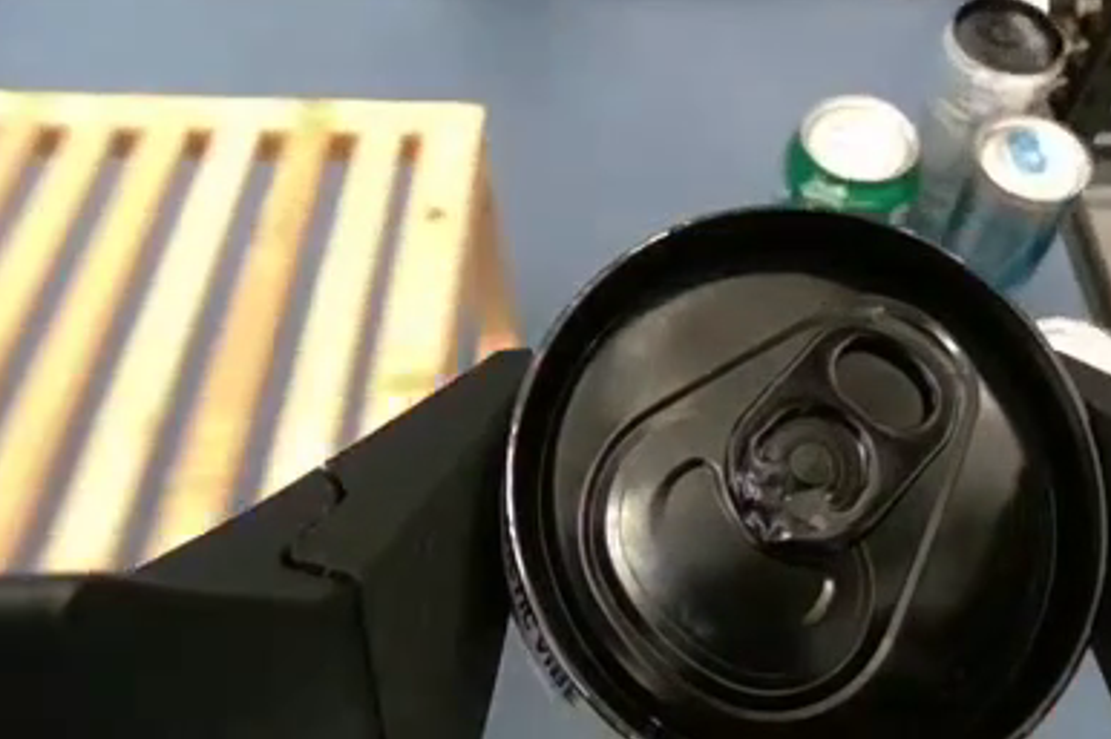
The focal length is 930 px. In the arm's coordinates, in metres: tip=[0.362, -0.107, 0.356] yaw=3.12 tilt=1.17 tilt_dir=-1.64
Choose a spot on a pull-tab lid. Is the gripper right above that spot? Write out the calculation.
Pull-tab lid: at (792, 516)
Going straight down, the gripper lands at: (783, 395)
Offset right in the image ≈ -0.004 m
Offset up in the image ≈ -0.023 m
Image right, in the arm's axes = (cos(yaw), sin(yaw)) = (cos(3.12), sin(3.12)) = (-1.000, 0.022)
Image up, in the arm's axes = (-sin(yaw), cos(yaw)) = (-0.022, -1.000)
Move = offset right × image right + offset up × image up = -0.004 × (-1.000, 0.022) + (-0.023) × (-0.022, -1.000) = (0.005, 0.023) m
Goal = tip + move = (0.362, -0.107) + (0.005, 0.023) = (0.367, -0.084) m
Length of the move = √(0.005² + 0.023²) = 0.024 m
Lined up (within 0.02 m)? 0.024 ≥ 0.02, so no
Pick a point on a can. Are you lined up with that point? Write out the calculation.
Can: at (850, 162)
Going straight down, the gripper lands at: (783, 395)
Offset right in the image ≈ 0.080 m
Offset up in the image ≈ 0.275 m
Image right, in the arm's axes = (cos(yaw), sin(yaw)) = (cos(3.12), sin(3.12)) = (-1.000, 0.022)
Image up, in the arm's axes = (-sin(yaw), cos(yaw)) = (-0.022, -1.000)
Move = offset right × image right + offset up × image up = 0.080 × (-1.000, 0.022) + 0.275 × (-0.022, -1.000) = (-0.086, -0.273) m
Goal = tip + move = (0.362, -0.107) + (-0.086, -0.273) = (0.276, -0.380) m
Length of the move = √((-0.086)² + (-0.273)²) = 0.286 m
Lined up (within 0.02 m)? 0.286 ≥ 0.02, so no
